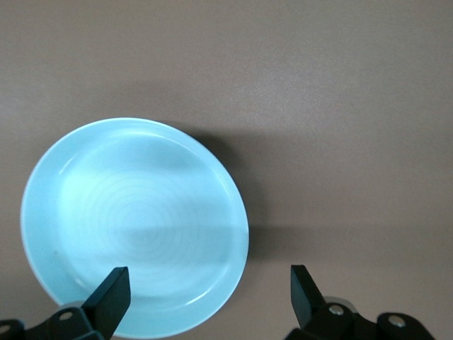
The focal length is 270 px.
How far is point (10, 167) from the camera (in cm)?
23.7
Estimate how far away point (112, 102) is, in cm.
22.3
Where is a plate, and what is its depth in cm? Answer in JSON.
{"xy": [135, 227], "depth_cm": 24.0}
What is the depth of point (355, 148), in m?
0.219
